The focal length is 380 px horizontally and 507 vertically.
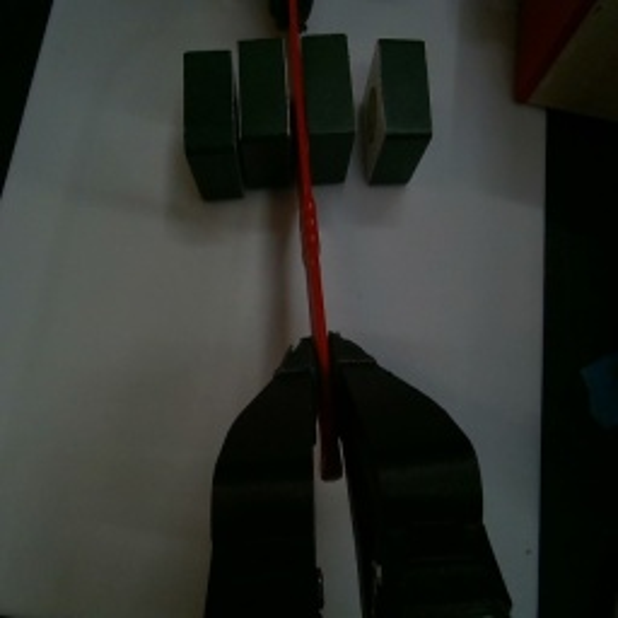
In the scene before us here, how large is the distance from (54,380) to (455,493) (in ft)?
0.588

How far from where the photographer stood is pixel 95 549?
0.538ft

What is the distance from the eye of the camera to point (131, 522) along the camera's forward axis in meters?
0.167

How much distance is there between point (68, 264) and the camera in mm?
183

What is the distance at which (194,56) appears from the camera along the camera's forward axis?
0.531 feet

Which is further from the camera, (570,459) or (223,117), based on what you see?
(570,459)

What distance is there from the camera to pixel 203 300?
7.27 inches

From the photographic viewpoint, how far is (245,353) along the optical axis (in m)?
0.182

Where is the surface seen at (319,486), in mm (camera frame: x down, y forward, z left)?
(61, 174, -4)

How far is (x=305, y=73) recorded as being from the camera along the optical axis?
0.165 meters

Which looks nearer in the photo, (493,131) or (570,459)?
(570,459)

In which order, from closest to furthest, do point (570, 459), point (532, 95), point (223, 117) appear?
point (223, 117) → point (570, 459) → point (532, 95)

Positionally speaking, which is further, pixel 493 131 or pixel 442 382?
pixel 493 131

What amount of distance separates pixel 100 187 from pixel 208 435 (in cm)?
10.9

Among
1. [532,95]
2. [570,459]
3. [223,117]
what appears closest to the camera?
[223,117]

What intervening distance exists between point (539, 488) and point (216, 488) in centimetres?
17.3

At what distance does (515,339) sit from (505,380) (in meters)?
0.017

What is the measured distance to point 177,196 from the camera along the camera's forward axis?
192 mm

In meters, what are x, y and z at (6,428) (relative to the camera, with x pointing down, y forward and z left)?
(0.040, 0.169, 0.139)

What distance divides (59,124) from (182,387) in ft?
0.403

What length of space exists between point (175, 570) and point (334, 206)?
149 millimetres

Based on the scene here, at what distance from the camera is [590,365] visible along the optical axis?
0.631 feet

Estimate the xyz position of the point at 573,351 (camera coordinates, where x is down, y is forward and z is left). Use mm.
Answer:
(16, 193, -135)
